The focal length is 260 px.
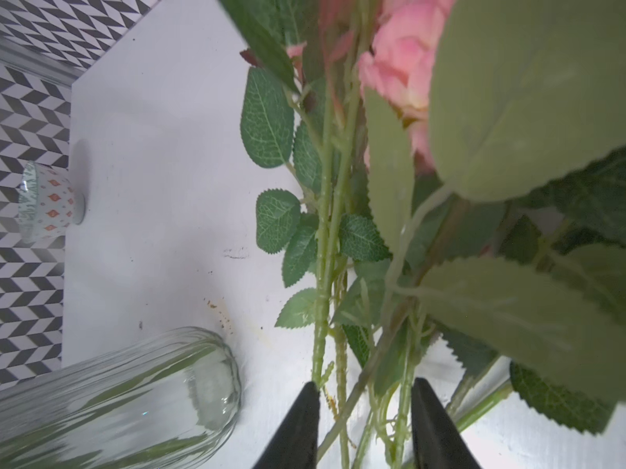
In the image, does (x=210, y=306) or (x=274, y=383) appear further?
(x=210, y=306)

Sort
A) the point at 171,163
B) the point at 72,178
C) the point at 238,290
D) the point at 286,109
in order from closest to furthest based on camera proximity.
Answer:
1. the point at 286,109
2. the point at 238,290
3. the point at 171,163
4. the point at 72,178

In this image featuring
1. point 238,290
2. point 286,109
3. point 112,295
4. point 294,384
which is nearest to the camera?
point 286,109

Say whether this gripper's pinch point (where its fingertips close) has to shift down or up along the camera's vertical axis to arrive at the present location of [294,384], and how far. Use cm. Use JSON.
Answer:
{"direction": "down", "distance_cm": 4.7}

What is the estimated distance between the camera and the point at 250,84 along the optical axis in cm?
11.6

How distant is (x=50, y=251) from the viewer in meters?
0.513

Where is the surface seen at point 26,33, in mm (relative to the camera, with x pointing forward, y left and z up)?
(441, 421, 278)

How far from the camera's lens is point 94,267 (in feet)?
1.367

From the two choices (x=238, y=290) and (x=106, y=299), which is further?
(x=106, y=299)

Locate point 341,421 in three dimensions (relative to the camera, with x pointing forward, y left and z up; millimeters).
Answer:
(137, -16, -93)

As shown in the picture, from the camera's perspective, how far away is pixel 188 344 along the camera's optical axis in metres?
0.214

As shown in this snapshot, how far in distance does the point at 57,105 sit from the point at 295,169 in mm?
599

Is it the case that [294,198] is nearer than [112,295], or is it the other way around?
[294,198]

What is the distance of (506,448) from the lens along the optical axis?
0.371ft

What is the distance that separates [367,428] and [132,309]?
312mm

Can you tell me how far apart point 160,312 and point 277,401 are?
0.575 ft

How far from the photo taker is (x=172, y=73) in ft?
1.056

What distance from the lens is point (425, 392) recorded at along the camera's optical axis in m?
0.071

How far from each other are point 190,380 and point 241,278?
0.076 m

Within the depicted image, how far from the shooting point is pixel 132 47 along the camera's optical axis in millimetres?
396

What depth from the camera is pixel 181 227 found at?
286 millimetres

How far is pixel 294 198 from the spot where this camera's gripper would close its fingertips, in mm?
81

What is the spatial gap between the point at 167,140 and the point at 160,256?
12.3 cm

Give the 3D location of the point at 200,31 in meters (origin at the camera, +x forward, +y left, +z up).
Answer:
(0.291, 0.115, 0.198)

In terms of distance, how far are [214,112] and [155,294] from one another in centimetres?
19.3

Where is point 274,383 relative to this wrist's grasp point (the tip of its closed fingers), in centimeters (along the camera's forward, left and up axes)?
(10.5, 4.2, -5.1)
